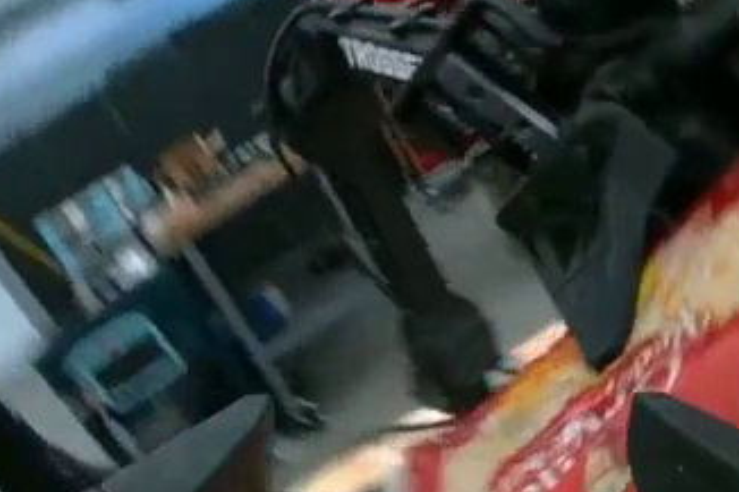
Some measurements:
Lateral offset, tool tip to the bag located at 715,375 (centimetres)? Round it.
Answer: It comes to 6 cm right.
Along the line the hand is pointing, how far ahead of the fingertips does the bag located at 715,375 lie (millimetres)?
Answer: 42 mm more.
